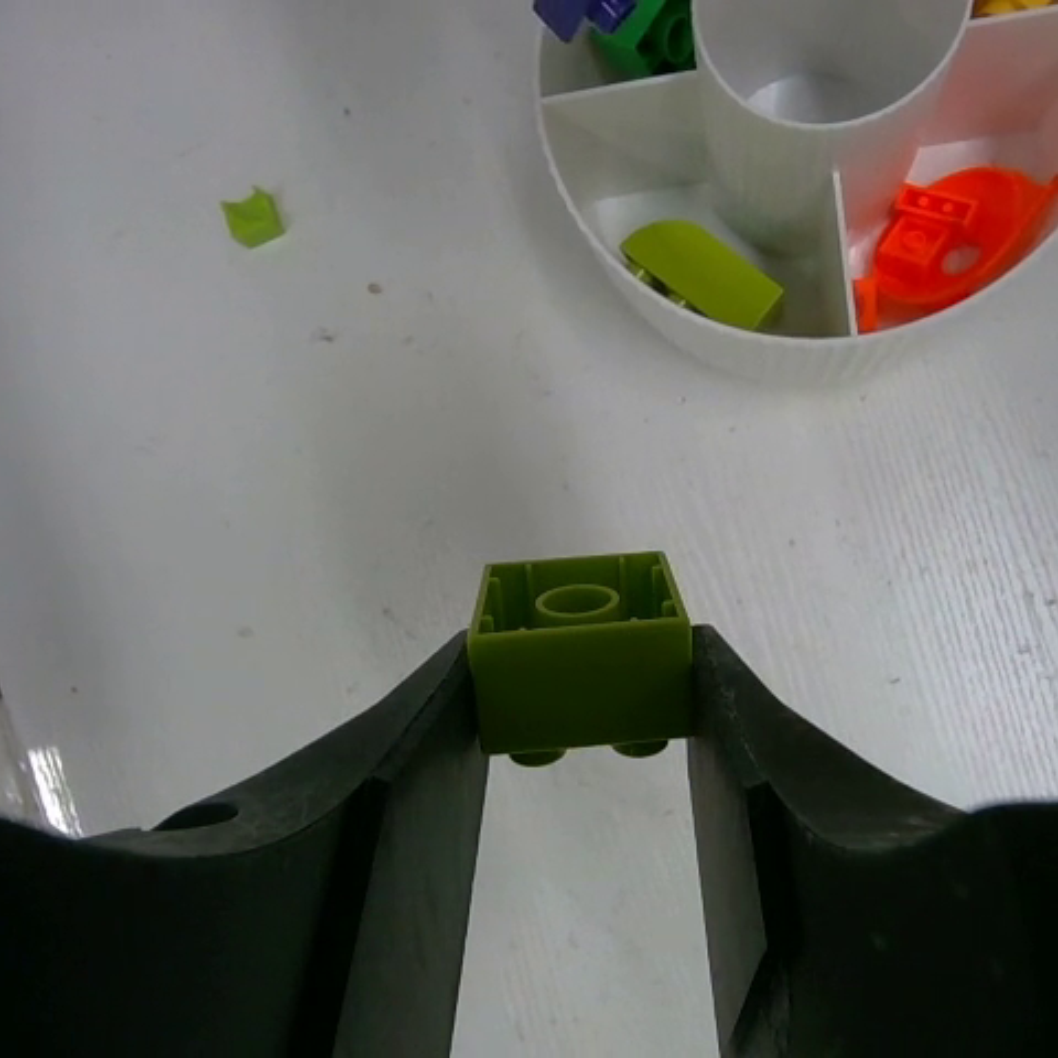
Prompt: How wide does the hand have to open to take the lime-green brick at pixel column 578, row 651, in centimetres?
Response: 3.2cm

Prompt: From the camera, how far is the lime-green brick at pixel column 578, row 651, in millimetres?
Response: 124mm

